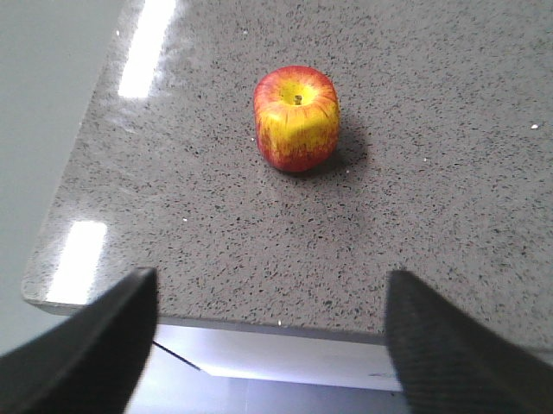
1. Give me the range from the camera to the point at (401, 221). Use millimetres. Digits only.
326
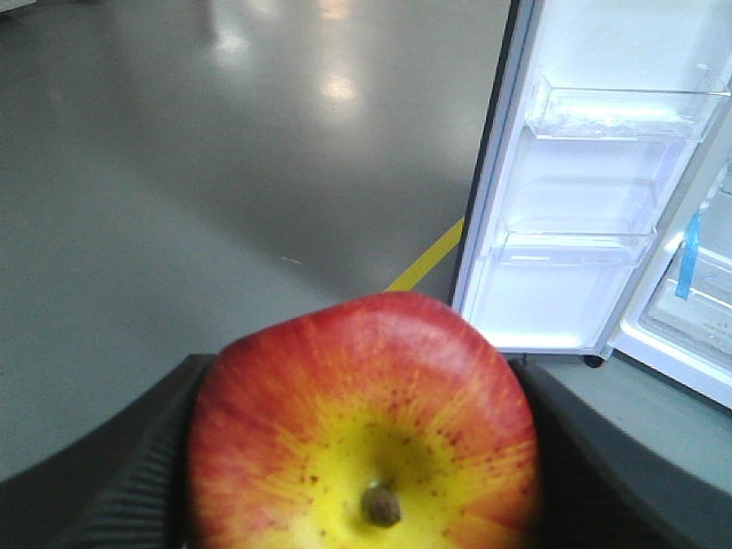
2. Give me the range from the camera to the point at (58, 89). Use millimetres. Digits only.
2413
